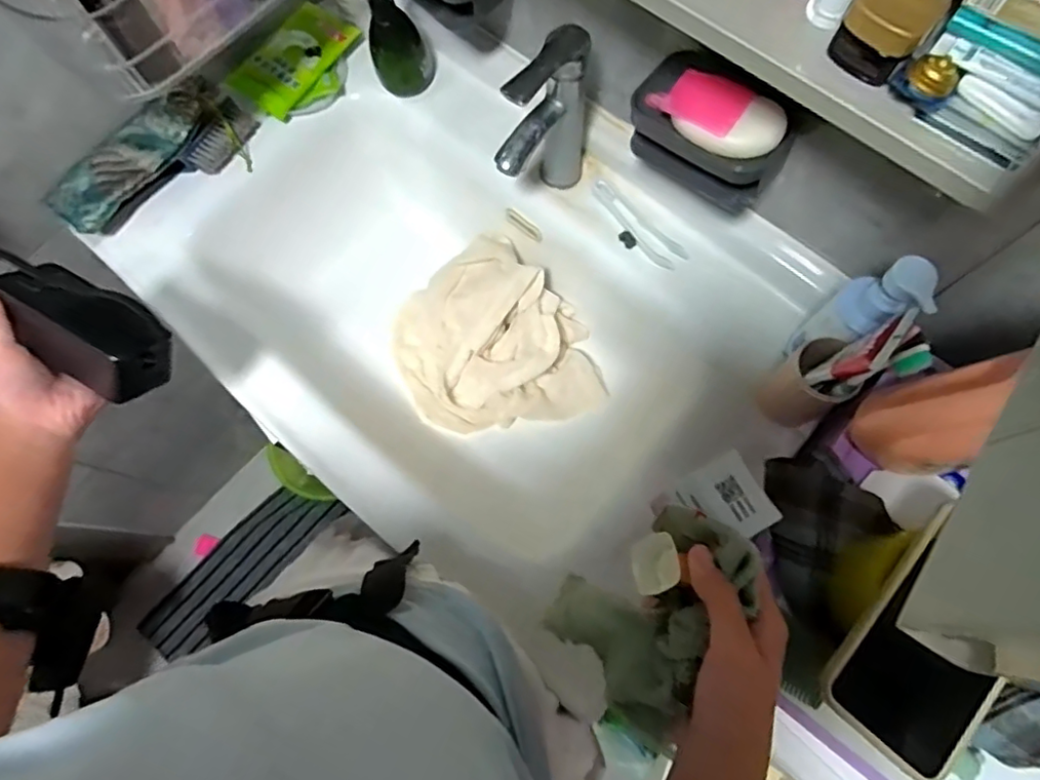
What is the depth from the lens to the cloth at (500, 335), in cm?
72.1
